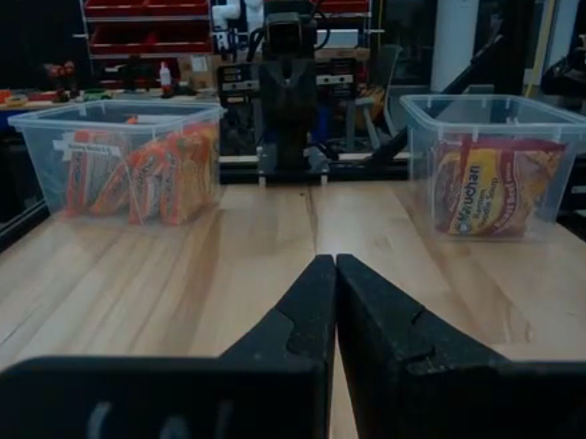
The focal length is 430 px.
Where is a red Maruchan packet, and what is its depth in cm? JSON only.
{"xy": [495, 172], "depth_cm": 49.8}
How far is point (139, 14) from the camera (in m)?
4.068
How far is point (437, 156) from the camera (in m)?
0.505
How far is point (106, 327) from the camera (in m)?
0.390
